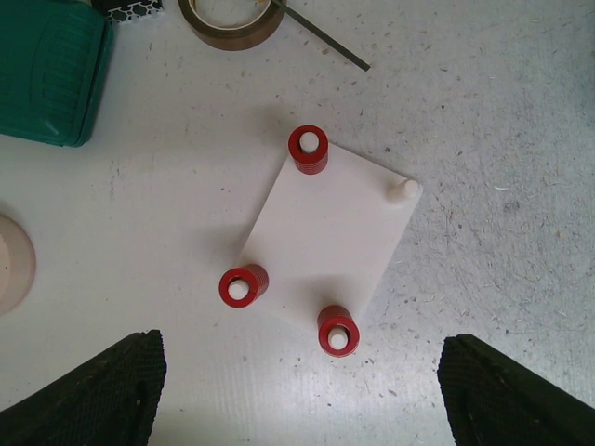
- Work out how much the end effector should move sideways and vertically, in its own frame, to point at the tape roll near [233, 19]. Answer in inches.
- Left 2.8 in, up 4.1 in.
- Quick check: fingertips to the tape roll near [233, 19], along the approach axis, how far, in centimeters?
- 32.4 cm.
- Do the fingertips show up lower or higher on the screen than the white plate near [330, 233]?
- Lower.
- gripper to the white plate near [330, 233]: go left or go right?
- Right.
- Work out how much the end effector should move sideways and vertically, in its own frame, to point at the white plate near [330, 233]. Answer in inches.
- Right 0.8 in, down 2.8 in.
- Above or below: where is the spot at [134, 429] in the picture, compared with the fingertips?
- Below.
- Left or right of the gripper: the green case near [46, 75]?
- Left.
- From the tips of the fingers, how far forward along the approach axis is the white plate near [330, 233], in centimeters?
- 21.5 cm.
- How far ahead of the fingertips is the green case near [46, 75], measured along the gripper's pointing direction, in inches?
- 10.0 in.
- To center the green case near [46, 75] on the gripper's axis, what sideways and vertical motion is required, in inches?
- Left 8.7 in, up 2.2 in.
